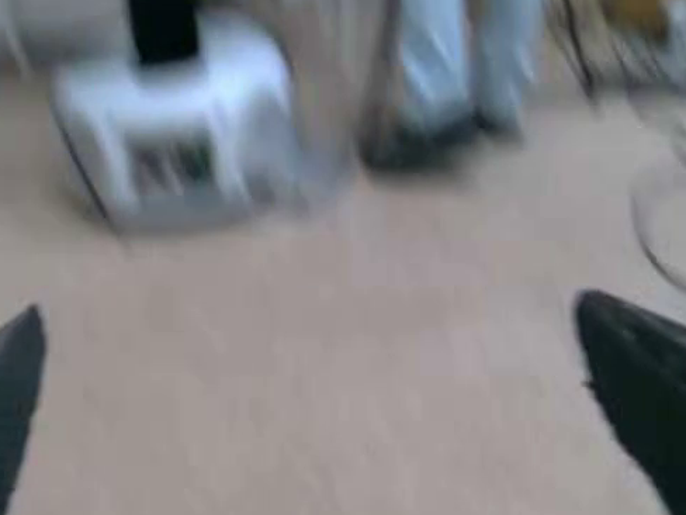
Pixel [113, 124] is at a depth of 1.34 meters.
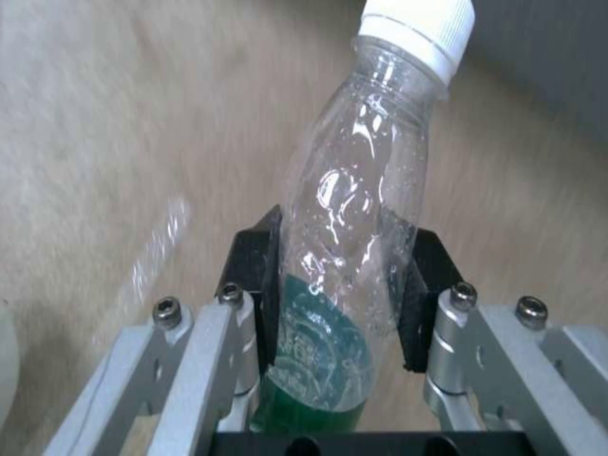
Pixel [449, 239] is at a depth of 0.39 meters.
